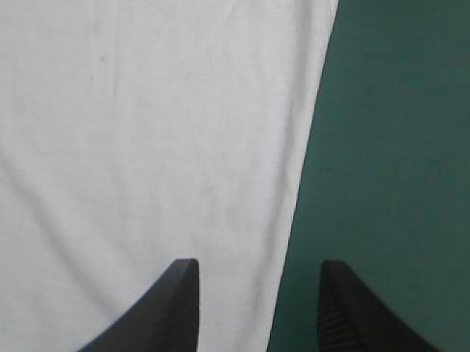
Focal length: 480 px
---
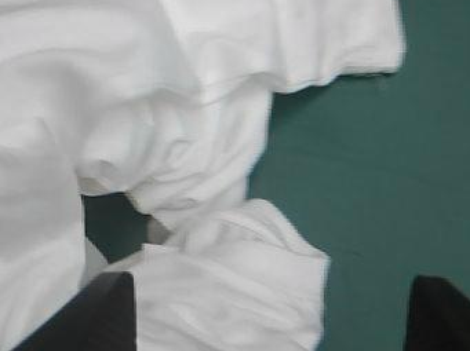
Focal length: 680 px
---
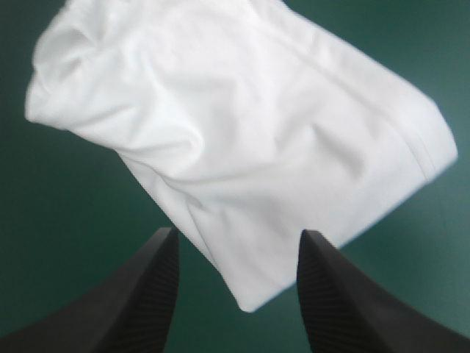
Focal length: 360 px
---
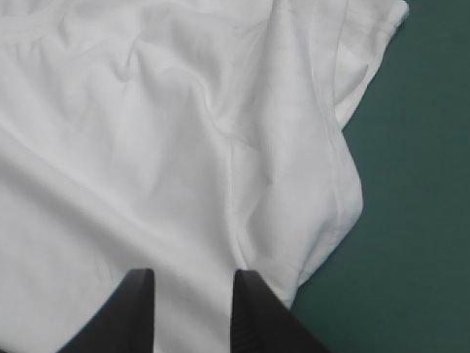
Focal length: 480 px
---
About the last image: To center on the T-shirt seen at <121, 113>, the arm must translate left.
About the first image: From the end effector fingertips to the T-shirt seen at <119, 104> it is nine inches.
